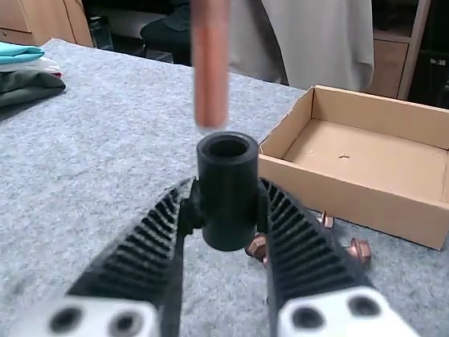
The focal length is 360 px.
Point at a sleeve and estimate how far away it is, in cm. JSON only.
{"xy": [226, 160], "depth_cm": 11.1}
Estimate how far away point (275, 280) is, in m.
0.089
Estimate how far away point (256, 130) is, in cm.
40.8
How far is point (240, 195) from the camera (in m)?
0.117
